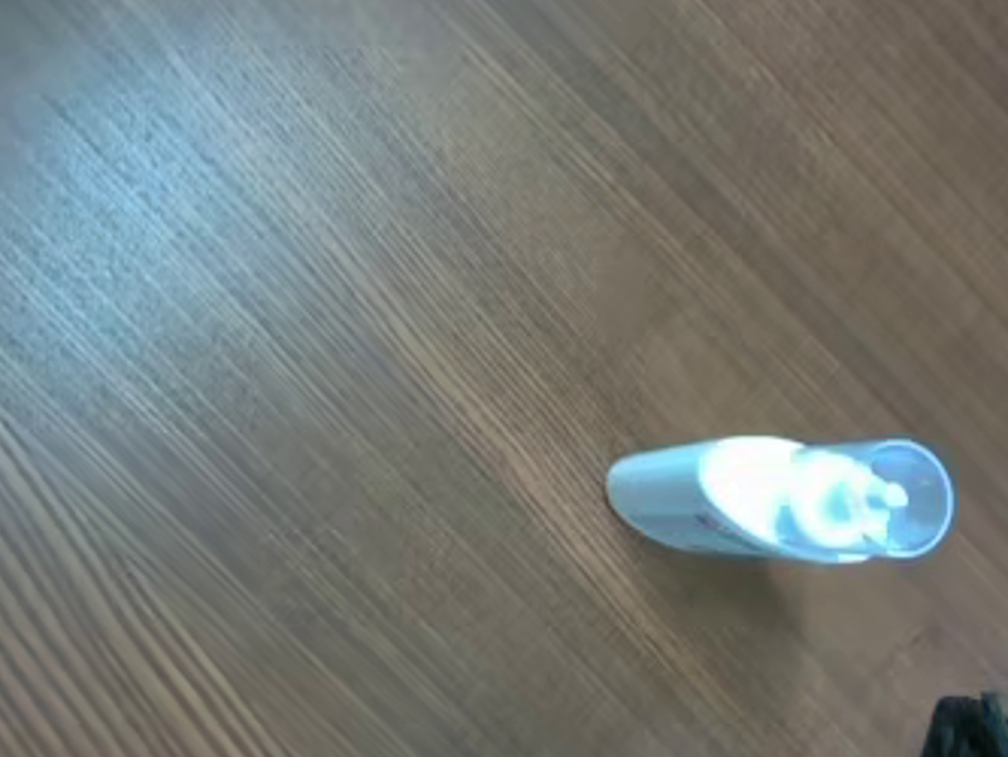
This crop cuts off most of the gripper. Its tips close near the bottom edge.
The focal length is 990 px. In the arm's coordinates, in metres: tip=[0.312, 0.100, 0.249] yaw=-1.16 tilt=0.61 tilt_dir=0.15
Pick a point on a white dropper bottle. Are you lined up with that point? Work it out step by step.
White dropper bottle: pixel (731, 498)
Spot straight below the gripper: (318, 586)
Gap right in the image ≈ 0.113 m
Gap up in the image ≈ 0.029 m
Image right, in the arm's axes = (cos(yaw), sin(yaw)) = (cos(-1.16), sin(-1.16)) = (0.399, -0.917)
Image up, in the arm's axes = (-sin(yaw), cos(yaw)) = (0.917, 0.399)
Move = gap right × image right + gap up × image up = 0.113 × (0.399, -0.917) + 0.029 × (0.917, 0.399) = (0.072, -0.092) m
Target = tip + move = (0.312, 0.100) + (0.072, -0.092) = (0.384, 0.008) m
Distance to move = √(0.072² + (-0.092)²) = 0.117 m
Lined up (within 0.02 m)? 0.117 ≥ 0.02, so no
